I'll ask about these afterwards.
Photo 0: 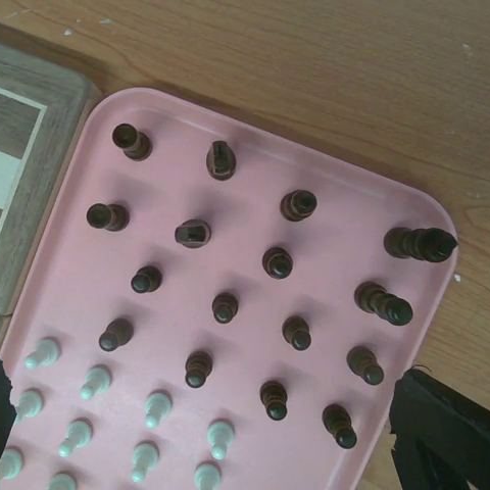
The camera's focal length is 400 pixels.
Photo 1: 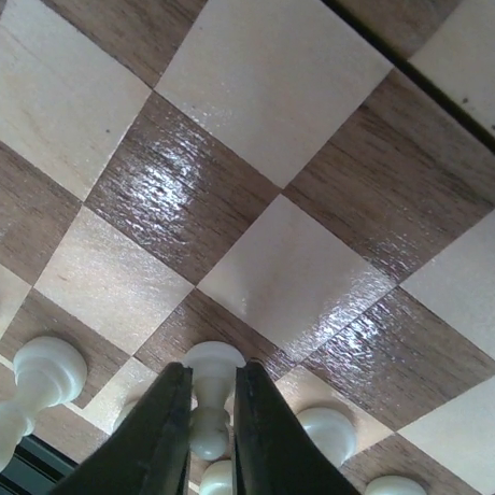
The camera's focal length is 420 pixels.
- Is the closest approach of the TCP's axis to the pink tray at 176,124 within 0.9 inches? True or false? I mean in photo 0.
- false
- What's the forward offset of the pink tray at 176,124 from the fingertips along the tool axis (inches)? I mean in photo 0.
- about 6.7 inches
